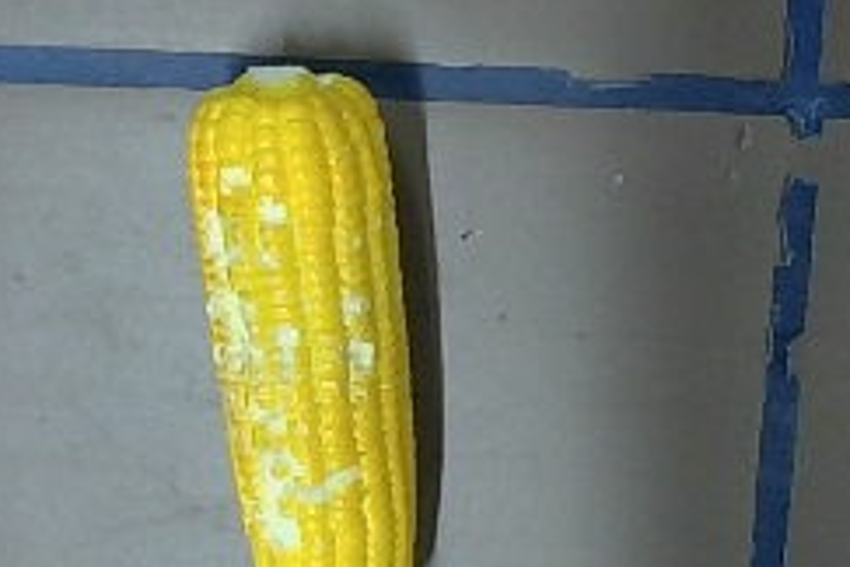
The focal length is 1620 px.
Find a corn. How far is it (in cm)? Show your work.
Pixel: (295, 222)
Edge pixels: (229, 415), (406, 388)
Size in pixels = √((406 - 229)² + (415 - 388)²) = 179 px
Real size ≈ 4.4 cm
Distance = focal length × real size / size in pixels = 1620 × 4.4 / 179 = 39.8 cm
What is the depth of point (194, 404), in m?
0.452
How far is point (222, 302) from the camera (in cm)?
39.9
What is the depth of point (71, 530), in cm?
45.9
